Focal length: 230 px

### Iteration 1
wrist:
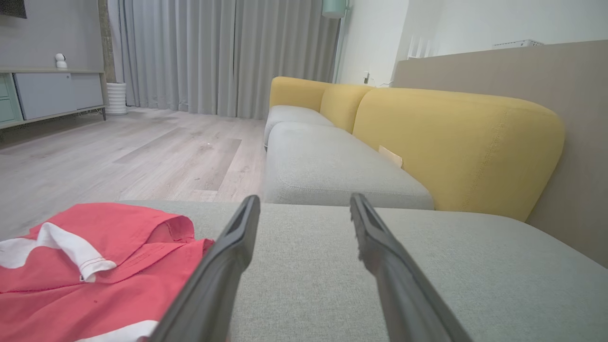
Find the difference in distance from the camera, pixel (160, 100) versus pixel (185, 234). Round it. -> approximately 3.1 m
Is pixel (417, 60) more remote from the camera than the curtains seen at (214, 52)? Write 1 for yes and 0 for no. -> 0
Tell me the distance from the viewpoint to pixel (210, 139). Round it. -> approximately 2.2 m

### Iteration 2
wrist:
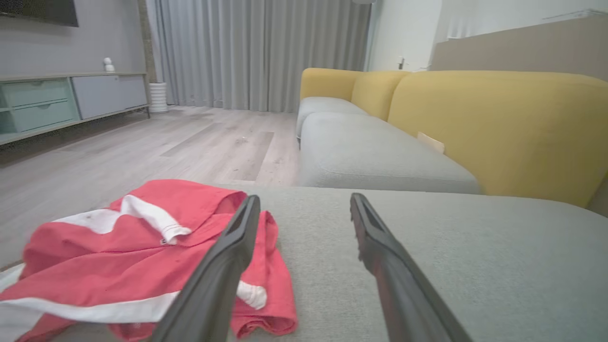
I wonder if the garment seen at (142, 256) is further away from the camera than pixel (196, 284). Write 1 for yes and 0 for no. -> 1

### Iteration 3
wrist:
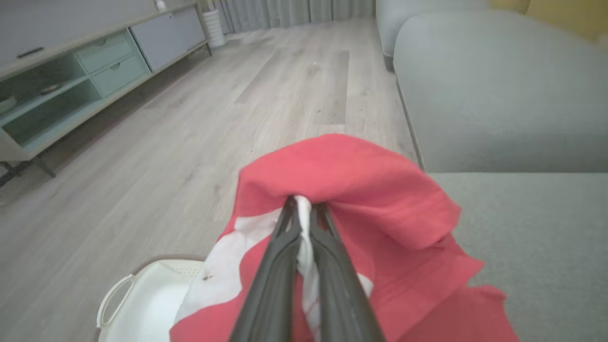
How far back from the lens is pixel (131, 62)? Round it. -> approximately 1.6 m
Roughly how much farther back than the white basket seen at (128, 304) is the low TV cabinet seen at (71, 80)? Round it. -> approximately 0.8 m

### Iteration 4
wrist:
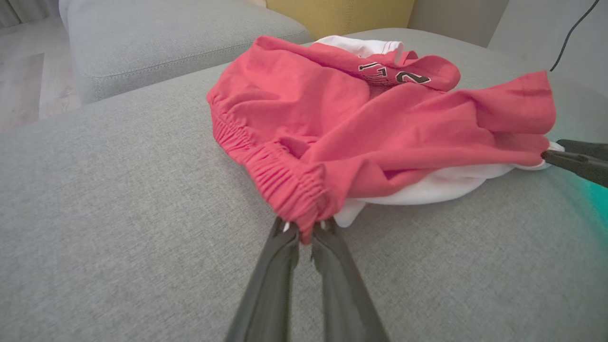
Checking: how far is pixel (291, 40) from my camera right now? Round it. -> approximately 0.6 m
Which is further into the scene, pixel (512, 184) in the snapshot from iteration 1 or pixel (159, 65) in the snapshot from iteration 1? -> pixel (159, 65) in the snapshot from iteration 1
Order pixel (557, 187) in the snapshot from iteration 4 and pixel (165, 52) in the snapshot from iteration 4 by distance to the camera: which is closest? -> pixel (557, 187) in the snapshot from iteration 4
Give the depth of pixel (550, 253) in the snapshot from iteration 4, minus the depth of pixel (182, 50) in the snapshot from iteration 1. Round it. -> -3.0 m
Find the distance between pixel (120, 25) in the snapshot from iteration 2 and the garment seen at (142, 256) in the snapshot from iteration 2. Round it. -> approximately 3.5 m
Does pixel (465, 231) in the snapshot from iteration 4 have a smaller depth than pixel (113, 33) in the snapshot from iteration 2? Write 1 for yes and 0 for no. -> 1
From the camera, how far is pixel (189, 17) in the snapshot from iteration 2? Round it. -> approximately 3.2 m
